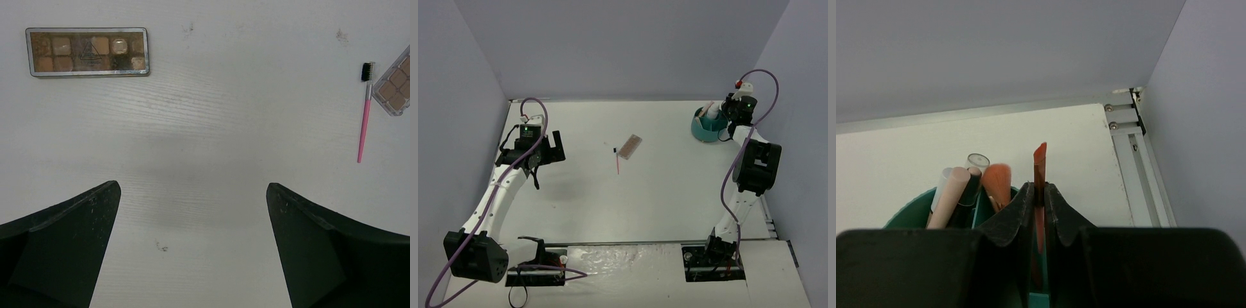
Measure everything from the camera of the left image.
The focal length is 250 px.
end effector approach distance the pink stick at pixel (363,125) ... 164 millimetres
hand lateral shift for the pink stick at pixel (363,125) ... 221 millimetres to the right
